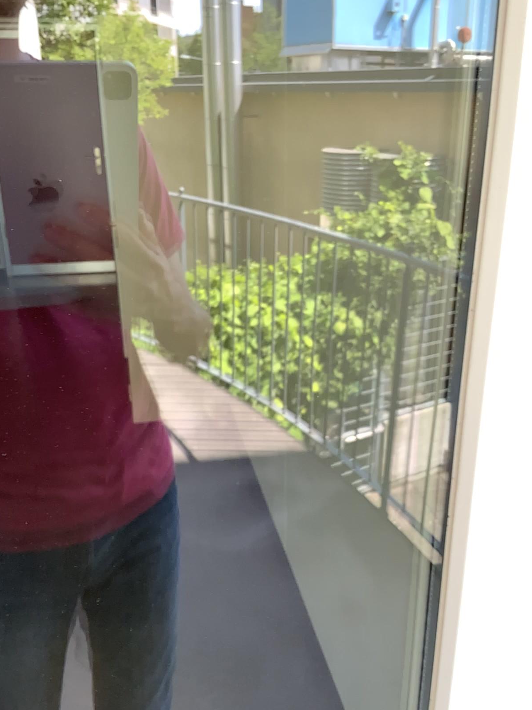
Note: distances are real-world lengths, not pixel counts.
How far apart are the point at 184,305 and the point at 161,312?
0.05m

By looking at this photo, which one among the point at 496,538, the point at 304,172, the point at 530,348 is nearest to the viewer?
the point at 530,348

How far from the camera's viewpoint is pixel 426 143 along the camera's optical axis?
3.56 ft

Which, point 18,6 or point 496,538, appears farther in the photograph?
point 18,6

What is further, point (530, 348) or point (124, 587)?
point (124, 587)

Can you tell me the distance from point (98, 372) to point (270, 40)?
1407 millimetres

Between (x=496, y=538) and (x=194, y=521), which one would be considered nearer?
(x=496, y=538)

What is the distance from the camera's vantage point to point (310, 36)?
1.70 m

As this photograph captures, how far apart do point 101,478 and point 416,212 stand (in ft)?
2.00

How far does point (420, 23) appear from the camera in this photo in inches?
41.8

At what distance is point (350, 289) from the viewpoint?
156 centimetres

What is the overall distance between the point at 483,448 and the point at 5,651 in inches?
36.9

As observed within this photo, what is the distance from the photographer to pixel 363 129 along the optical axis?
140 centimetres

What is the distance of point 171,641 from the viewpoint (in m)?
2.04

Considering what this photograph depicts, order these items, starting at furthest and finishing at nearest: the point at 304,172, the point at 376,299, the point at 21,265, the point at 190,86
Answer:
the point at 190,86, the point at 304,172, the point at 376,299, the point at 21,265

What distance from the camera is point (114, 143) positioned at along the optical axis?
25.4 inches

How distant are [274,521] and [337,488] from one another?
0.67 m

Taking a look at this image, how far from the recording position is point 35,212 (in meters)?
0.73

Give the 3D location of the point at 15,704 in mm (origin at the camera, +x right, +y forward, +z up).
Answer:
(-402, 1137, -560)

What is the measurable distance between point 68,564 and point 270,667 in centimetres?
118

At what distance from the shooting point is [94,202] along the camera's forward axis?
746 millimetres

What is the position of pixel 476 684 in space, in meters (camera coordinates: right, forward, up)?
(0.14, 0.46, -0.22)

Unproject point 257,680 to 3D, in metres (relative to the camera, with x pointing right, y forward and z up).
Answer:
(-0.02, 1.99, -0.92)
